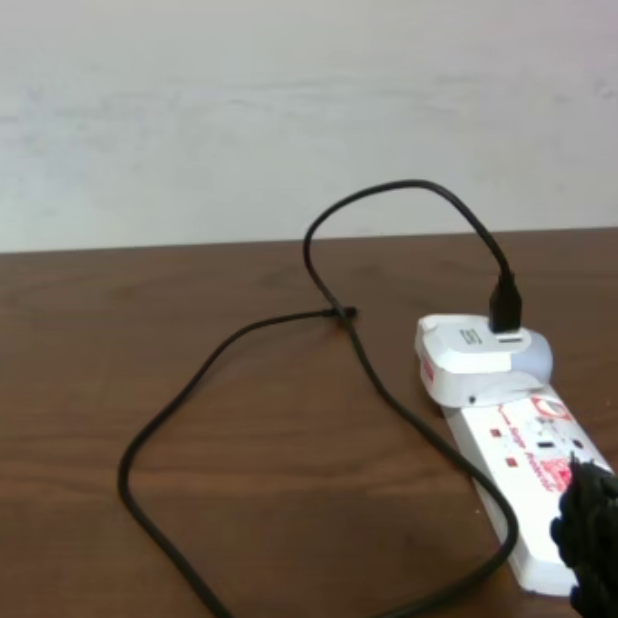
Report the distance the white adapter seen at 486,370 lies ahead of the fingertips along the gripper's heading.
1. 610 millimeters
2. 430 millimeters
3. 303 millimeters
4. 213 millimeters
4
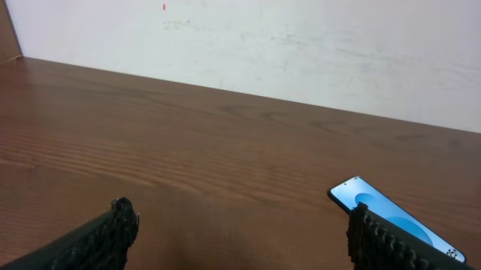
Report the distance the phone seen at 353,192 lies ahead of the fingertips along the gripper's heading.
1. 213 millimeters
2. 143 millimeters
1
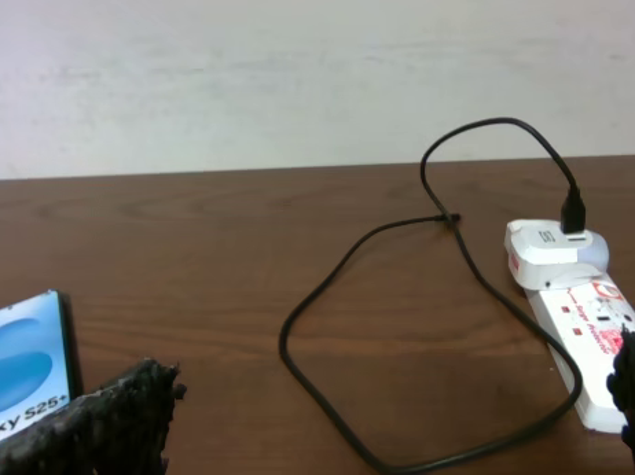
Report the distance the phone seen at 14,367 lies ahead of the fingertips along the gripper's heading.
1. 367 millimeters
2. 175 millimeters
2
